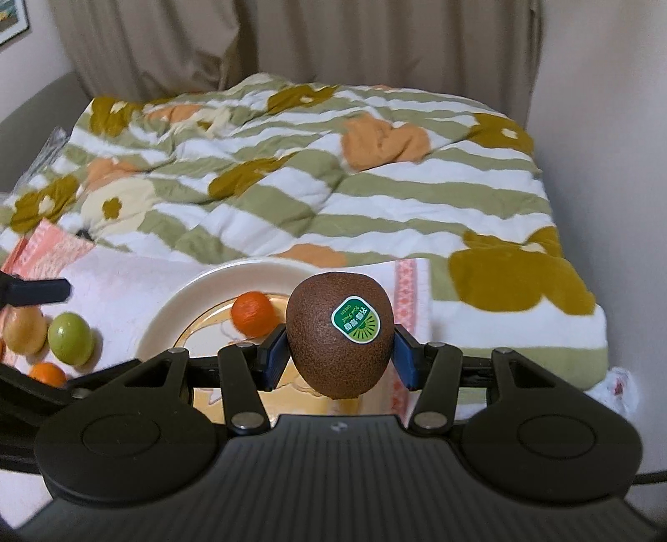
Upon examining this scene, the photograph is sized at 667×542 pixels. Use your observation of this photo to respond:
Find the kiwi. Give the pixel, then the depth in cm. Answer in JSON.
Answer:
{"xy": [340, 336], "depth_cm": 11.7}

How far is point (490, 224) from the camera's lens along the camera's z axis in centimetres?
54.3

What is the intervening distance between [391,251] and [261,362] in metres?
0.393

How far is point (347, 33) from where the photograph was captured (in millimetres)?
968

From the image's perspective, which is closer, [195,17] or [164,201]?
[164,201]

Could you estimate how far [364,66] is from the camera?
41.98 inches

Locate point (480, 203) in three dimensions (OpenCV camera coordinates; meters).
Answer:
(0.288, -0.108, 0.575)

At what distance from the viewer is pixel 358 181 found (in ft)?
2.194

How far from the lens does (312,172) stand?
0.628 metres

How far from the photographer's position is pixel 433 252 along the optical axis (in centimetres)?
45.0

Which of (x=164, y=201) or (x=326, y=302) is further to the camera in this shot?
(x=164, y=201)

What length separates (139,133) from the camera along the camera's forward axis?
826mm

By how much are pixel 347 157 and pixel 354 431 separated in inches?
26.37

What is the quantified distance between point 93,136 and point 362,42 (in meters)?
1.084

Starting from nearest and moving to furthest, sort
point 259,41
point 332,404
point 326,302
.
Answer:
point 326,302, point 332,404, point 259,41

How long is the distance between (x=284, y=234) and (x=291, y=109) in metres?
0.557

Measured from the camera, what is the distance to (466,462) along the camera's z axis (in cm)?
4.4

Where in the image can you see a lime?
[70, 339]

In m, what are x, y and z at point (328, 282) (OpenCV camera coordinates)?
(-0.004, 0.010, 0.132)
